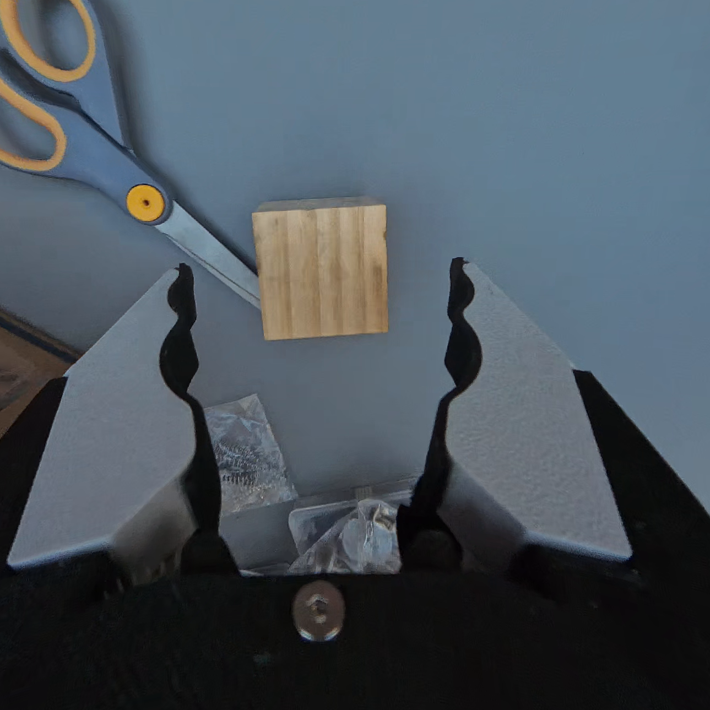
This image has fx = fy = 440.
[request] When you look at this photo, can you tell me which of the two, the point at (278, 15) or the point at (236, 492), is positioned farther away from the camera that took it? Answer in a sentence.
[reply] Seen from the camera, of the point at (278, 15) and the point at (236, 492) the further one is the point at (236, 492).
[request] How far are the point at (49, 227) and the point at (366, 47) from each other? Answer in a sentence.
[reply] Between the point at (49, 227) and the point at (366, 47), the distance is 0.177 m.
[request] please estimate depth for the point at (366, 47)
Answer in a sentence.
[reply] The point at (366, 47) appears at a camera distance of 0.178 m.
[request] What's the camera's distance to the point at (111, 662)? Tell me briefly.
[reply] The depth of the point at (111, 662) is 0.049 m.
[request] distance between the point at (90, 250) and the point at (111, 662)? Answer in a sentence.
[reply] The Euclidean distance from the point at (90, 250) to the point at (111, 662) measures 0.216 m.
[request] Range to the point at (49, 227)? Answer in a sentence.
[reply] The distance from the camera to the point at (49, 227) is 0.208 m.
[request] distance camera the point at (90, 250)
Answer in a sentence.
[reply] Measured from the camera, the point at (90, 250) is 0.213 m away.
